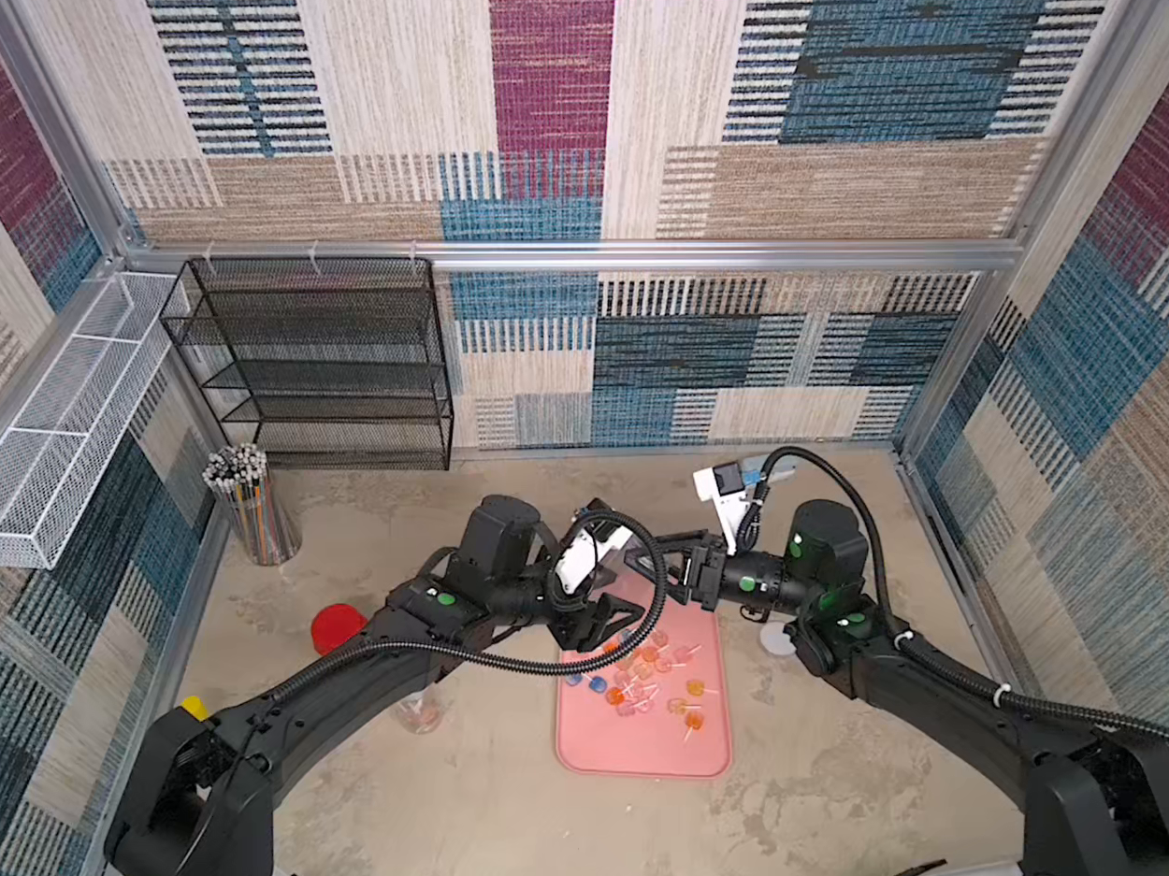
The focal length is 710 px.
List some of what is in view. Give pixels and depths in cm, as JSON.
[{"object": "cup of coloured pencils", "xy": [242, 472], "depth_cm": 95.9}, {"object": "black wire shelf rack", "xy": [315, 363], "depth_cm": 112.5}, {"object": "white wire mesh basket", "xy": [115, 342], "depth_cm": 89.2}]
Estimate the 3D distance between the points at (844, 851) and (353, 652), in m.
0.640
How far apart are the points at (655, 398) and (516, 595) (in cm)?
62.8
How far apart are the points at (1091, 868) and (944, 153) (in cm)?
83.0
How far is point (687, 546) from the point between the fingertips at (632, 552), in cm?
8.0
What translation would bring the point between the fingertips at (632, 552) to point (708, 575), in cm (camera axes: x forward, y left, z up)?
-7.3, -6.5, -2.0
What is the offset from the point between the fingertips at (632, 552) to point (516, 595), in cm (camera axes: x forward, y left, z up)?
-8.9, 12.2, -3.8
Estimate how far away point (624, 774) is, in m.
0.866
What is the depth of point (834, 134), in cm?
86.5
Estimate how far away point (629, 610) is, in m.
0.738
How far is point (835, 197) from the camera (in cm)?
93.0
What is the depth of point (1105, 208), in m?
0.828
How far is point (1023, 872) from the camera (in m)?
0.477
